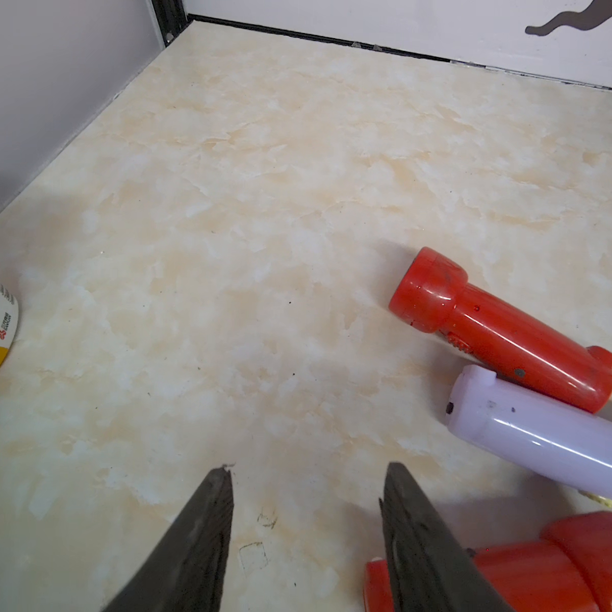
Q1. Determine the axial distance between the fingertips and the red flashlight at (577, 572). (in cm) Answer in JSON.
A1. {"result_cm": 1.2}

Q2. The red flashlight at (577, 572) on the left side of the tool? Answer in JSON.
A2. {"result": false}

